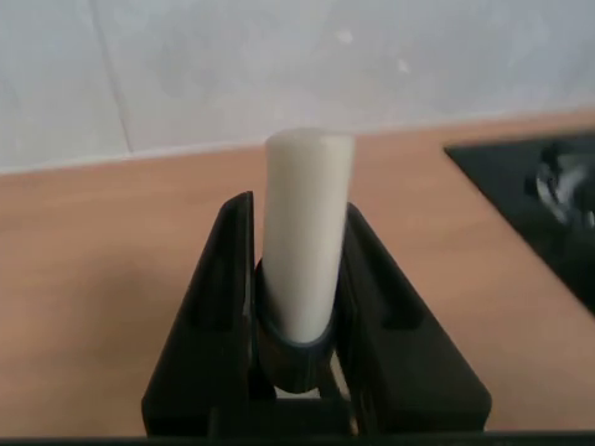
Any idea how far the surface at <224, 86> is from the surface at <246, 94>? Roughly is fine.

~0.04 metres

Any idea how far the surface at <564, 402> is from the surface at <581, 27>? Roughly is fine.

~0.50 metres

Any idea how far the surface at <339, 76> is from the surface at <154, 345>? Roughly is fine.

~0.51 metres

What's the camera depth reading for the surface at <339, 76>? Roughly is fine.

~0.68 metres

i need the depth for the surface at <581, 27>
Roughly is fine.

~0.59 metres

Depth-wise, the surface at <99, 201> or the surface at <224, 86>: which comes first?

The surface at <99, 201>

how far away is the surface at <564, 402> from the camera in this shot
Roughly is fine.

~0.41 metres

